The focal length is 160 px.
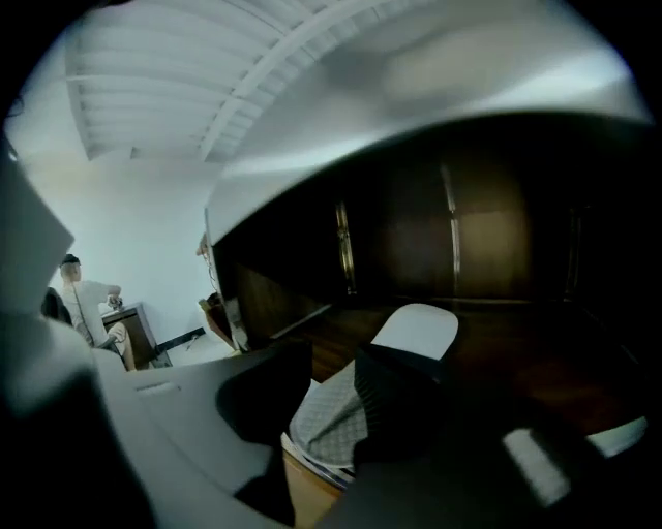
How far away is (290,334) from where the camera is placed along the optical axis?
0.35 meters

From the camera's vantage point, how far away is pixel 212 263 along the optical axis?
0.857 ft

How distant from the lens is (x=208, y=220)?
0.738 feet

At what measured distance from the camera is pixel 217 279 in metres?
0.27

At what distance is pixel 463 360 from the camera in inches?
6.99
